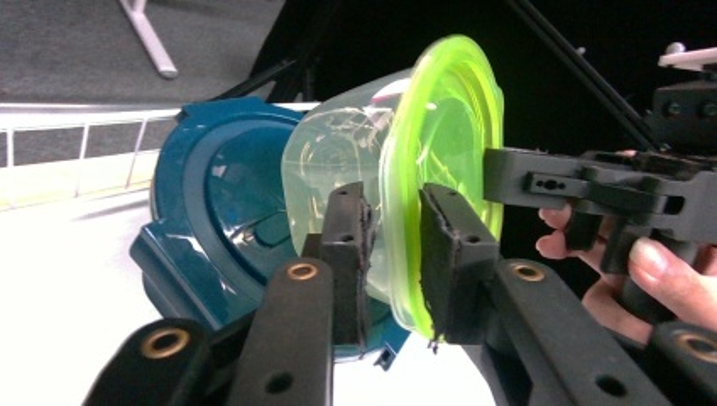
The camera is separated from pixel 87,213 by 185 mm.
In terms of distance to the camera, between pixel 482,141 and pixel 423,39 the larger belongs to pixel 423,39.
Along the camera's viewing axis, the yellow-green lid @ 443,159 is 164 mm out.
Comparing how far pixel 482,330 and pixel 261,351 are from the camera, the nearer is pixel 261,351.
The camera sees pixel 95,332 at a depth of 158 mm.
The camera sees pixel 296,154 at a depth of 163 mm.
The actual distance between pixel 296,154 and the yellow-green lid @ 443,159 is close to 66 mm.
